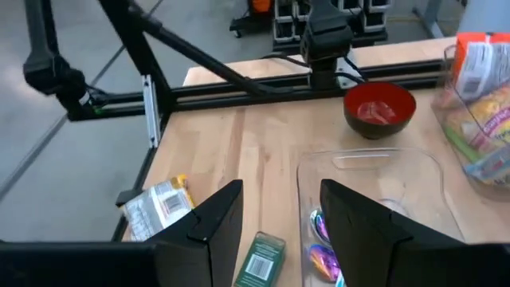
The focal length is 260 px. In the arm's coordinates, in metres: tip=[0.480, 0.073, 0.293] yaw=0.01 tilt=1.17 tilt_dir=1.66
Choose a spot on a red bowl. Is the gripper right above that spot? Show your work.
Red bowl: at (378, 108)
Going straight down, the gripper lands: below the image
Offset right in the image ≈ 0.171 m
Offset up in the image ≈ 0.317 m
Image right, in the arm's axes = (cos(yaw), sin(yaw)) = (cos(0.01), sin(0.01)) = (1.000, 0.010)
Image up, in the arm's axes = (-sin(yaw), cos(yaw)) = (-0.010, 1.000)
Move = offset right × image right + offset up × image up = 0.171 × (1.000, 0.010) + 0.317 × (-0.010, 1.000) = (0.168, 0.319) m
Target = tip + move = (0.480, 0.073) + (0.168, 0.319) = (0.648, 0.392) m
Distance to move = √(0.168² + 0.319²) = 0.361 m
Lined up (within 0.02 m)? 0.361 ≥ 0.02, so no
